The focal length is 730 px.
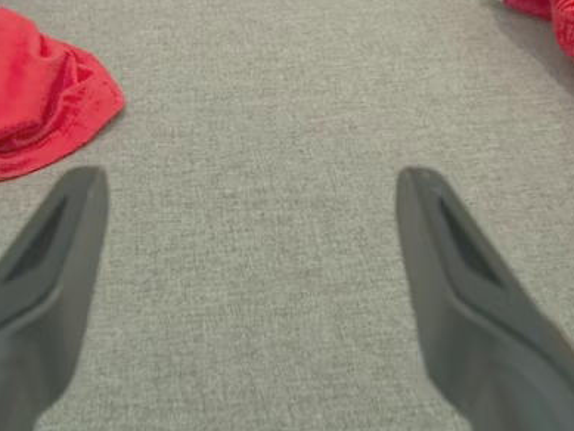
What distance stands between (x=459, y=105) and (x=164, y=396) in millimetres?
169

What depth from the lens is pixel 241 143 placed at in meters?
0.28

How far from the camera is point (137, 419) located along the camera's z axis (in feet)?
0.68

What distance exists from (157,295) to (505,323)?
6.57 inches

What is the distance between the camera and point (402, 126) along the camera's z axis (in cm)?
29.1

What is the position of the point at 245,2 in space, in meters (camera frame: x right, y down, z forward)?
(-0.022, -0.110, 0.365)

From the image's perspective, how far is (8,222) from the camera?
9.94 inches

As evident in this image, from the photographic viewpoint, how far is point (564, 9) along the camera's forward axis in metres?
0.30

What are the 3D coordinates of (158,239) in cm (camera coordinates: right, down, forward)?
(-4.5, 0.8, 24.9)

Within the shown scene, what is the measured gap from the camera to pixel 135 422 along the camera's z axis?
207 mm

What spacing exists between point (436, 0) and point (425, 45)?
0.05 meters

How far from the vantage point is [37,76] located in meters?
0.28

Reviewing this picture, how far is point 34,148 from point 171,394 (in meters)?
0.12

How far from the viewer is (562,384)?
7.5 cm

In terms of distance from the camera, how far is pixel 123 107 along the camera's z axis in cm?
29.8

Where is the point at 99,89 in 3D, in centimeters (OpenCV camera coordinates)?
(-7.7, -5.2, 28.7)

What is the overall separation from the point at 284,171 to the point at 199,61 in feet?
0.27
